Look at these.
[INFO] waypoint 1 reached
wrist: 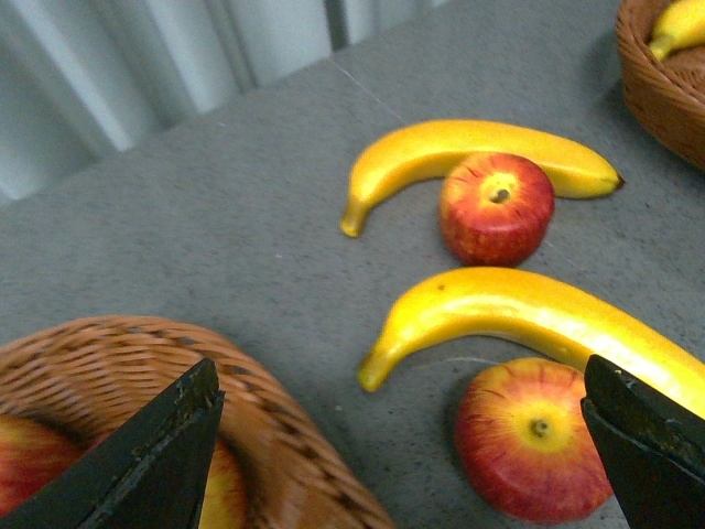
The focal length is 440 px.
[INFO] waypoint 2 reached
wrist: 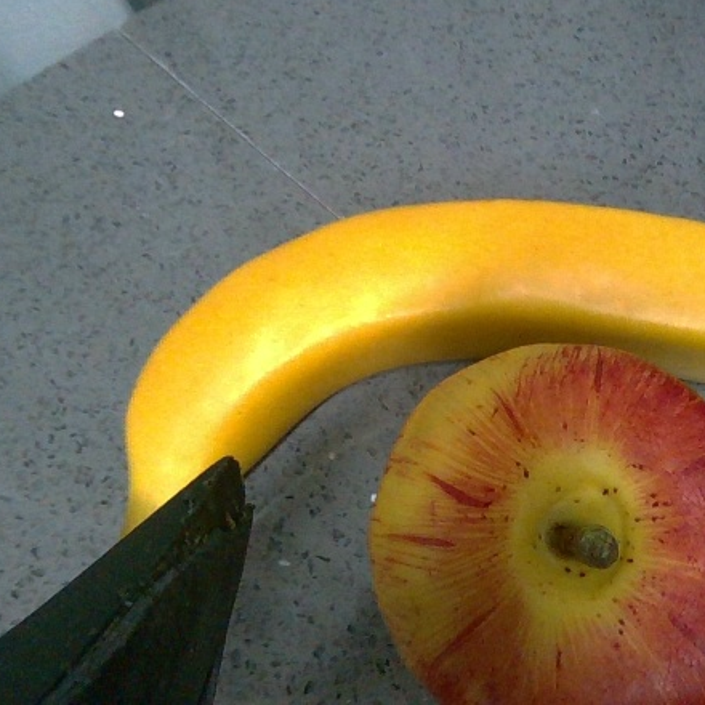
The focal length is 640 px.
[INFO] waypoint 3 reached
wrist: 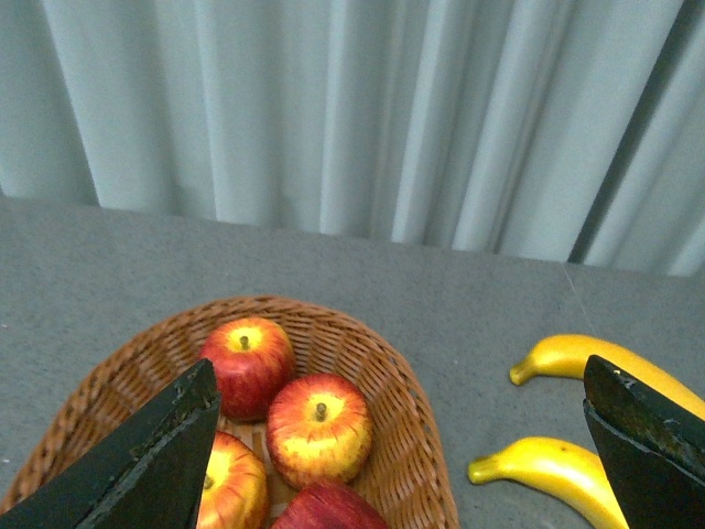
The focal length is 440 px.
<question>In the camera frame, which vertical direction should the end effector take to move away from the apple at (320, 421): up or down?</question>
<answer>up</answer>
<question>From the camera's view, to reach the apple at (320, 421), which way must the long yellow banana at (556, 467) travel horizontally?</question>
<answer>left</answer>
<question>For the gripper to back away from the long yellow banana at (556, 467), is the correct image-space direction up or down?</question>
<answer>up</answer>
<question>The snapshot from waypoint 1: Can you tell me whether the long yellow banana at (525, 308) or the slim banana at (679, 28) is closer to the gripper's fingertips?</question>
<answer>long yellow banana</answer>
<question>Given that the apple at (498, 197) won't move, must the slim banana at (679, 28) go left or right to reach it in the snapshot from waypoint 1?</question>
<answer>left</answer>
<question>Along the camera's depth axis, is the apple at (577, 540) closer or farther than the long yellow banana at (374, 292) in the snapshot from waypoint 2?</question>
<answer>closer</answer>
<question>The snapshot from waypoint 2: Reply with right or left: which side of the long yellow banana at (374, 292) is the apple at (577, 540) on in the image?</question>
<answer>right</answer>
